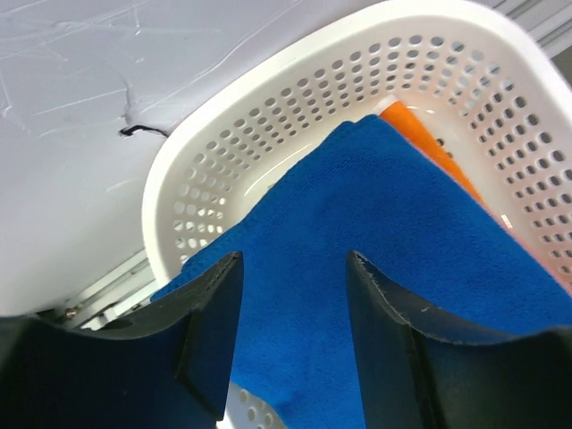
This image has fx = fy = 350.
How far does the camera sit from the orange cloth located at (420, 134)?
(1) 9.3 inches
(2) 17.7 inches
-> 1
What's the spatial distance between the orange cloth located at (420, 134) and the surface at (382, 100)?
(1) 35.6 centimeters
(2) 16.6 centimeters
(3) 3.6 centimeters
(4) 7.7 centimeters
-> 3
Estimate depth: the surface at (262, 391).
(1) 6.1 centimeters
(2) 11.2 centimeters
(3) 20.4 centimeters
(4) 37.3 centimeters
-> 3
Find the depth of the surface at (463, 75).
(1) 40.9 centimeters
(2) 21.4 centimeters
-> 2
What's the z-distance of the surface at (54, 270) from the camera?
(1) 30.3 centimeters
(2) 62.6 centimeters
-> 1
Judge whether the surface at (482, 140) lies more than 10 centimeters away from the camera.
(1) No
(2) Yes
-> 2
